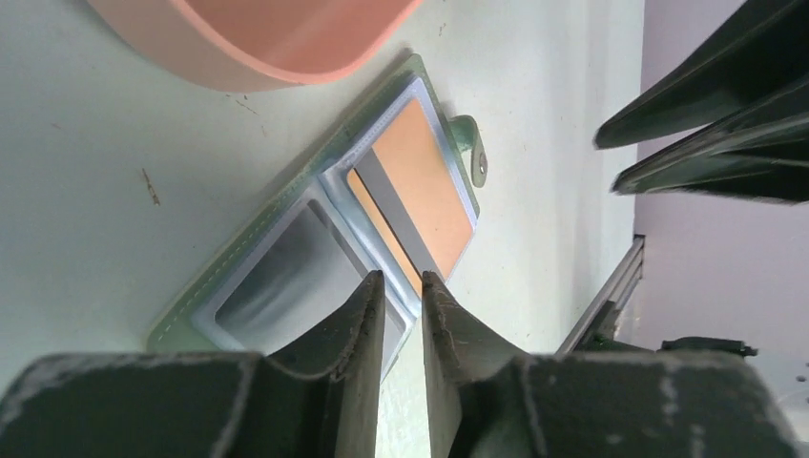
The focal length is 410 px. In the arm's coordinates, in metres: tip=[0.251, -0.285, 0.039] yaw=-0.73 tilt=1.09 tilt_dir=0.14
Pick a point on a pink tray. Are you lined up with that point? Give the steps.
Pink tray: at (271, 38)
Where the gripper would land, going straight down: (353, 269)
Error right in the picture ≈ -0.032 m
Error up in the picture ≈ 0.082 m
Picture right, in the arm's axes = (cos(yaw), sin(yaw)) = (cos(-0.73), sin(-0.73)) = (0.745, -0.667)
Picture up, in the arm's axes = (-sin(yaw), cos(yaw)) = (0.667, 0.745)
Move = error right × picture right + error up × picture up = -0.032 × (0.745, -0.667) + 0.082 × (0.667, 0.745) = (0.031, 0.082) m
Target = tip + move = (0.251, -0.285) + (0.031, 0.082) = (0.282, -0.203) m
Length of the move = √(0.031² + 0.082²) = 0.088 m
Lined up (within 0.02 m)? 0.088 ≥ 0.02, so no
